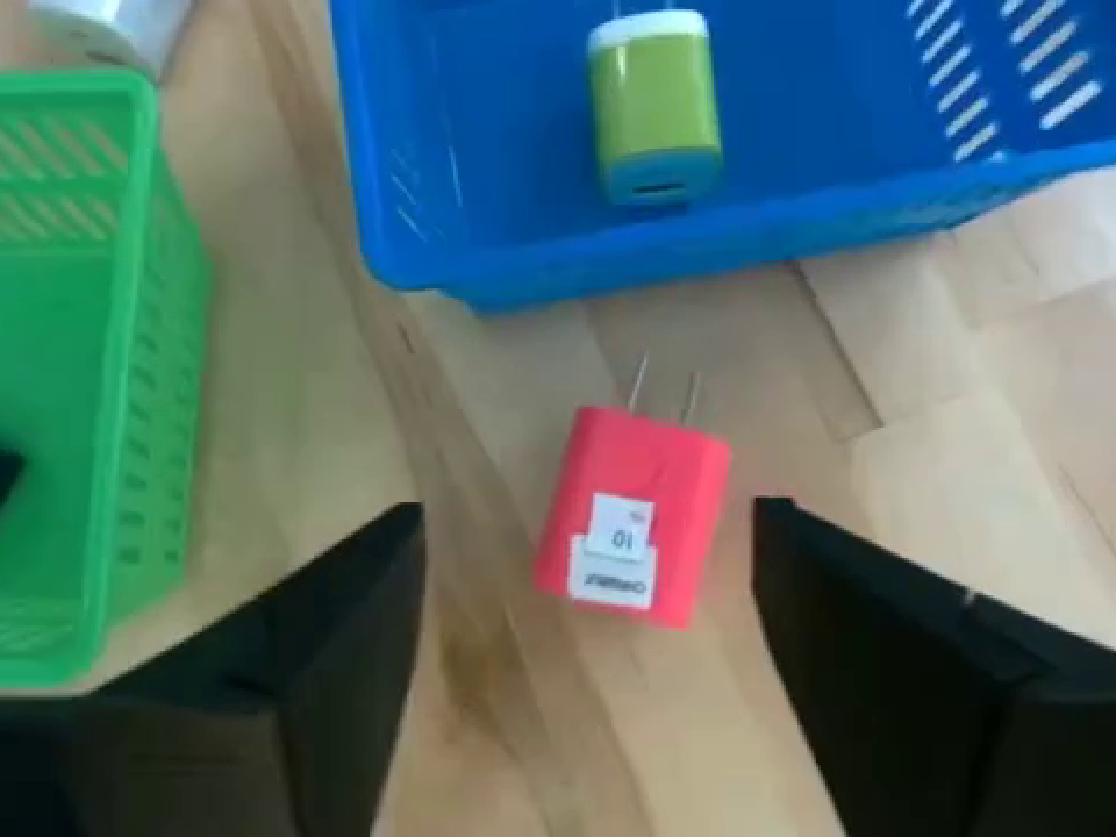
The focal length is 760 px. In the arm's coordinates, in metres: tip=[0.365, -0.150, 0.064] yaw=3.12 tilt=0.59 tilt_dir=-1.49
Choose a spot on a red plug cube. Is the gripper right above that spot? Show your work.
Red plug cube: pixel (635, 517)
Going straight down, the gripper lands at: (602, 553)
Gap right in the picture ≈ 0.007 m
Gap up in the picture ≈ 0.007 m
Picture right, in the arm's axes = (cos(yaw), sin(yaw)) = (cos(3.12), sin(3.12)) = (-1.000, 0.022)
Picture up, in the arm's axes = (-sin(yaw), cos(yaw)) = (-0.022, -1.000)
Move = gap right × picture right + gap up × picture up = 0.007 × (-1.000, 0.022) + 0.007 × (-0.022, -1.000) = (-0.007, -0.007) m
Goal = tip + move = (0.365, -0.150) + (-0.007, -0.007) = (0.358, -0.157) m
Distance to move = √((-0.007)² + (-0.007)²) = 0.010 m
Lined up (within 0.02 m)? 0.010 < 0.02, so yes
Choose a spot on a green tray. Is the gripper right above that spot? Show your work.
Green tray: pixel (3, 370)
Going straight down, the gripper lands at: (602, 553)
Gap right in the picture ≈ -0.152 m
Gap up in the picture ≈ 0.047 m
Picture right, in the arm's axes = (cos(yaw), sin(yaw)) = (cos(3.12), sin(3.12)) = (-1.000, 0.022)
Picture up, in the arm's axes = (-sin(yaw), cos(yaw)) = (-0.022, -1.000)
Move = gap right × picture right + gap up × picture up = -0.152 × (-1.000, 0.022) + 0.047 × (-0.022, -1.000) = (0.151, -0.050) m
Goal = tip + move = (0.365, -0.150) + (0.151, -0.050) = (0.516, -0.200) m
Distance to move = √(0.151² + (-0.050)²) = 0.159 m
Lined up (within 0.02 m)? 0.159 ≥ 0.02, so no
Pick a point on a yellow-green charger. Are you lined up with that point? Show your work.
Yellow-green charger: pixel (652, 105)
Going straight down, the gripper lands at: (602, 553)
Gap right in the picture ≈ 0.012 m
Gap up in the picture ≈ 0.097 m
Picture right, in the arm's axes = (cos(yaw), sin(yaw)) = (cos(3.12), sin(3.12)) = (-1.000, 0.022)
Picture up, in the arm's axes = (-sin(yaw), cos(yaw)) = (-0.022, -1.000)
Move = gap right × picture right + gap up × picture up = 0.012 × (-1.000, 0.022) + 0.097 × (-0.022, -1.000) = (-0.014, -0.097) m
Goal = tip + move = (0.365, -0.150) + (-0.014, -0.097) = (0.351, -0.247) m
Distance to move = √((-0.014)² + (-0.097)²) = 0.098 m
Lined up (within 0.02 m)? 0.098 ≥ 0.02, so no
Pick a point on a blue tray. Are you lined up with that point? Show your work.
Blue tray: pixel (770, 161)
Going straight down, the gripper lands at: (602, 553)
Gap right in the picture ≈ 0.046 m
Gap up in the picture ≈ 0.102 m
Picture right, in the arm's axes = (cos(yaw), sin(yaw)) = (cos(3.12), sin(3.12)) = (-1.000, 0.022)
Picture up, in the arm's axes = (-sin(yaw), cos(yaw)) = (-0.022, -1.000)
Move = gap right × picture right + gap up × picture up = 0.046 × (-1.000, 0.022) + 0.102 × (-0.022, -1.000) = (-0.048, -0.101) m
Goal = tip + move = (0.365, -0.150) + (-0.048, -0.101) = (0.317, -0.251) m
Distance to move = √((-0.048)² + (-0.101)²) = 0.112 m
Lined up (within 0.02 m)? 0.112 ≥ 0.02, so no
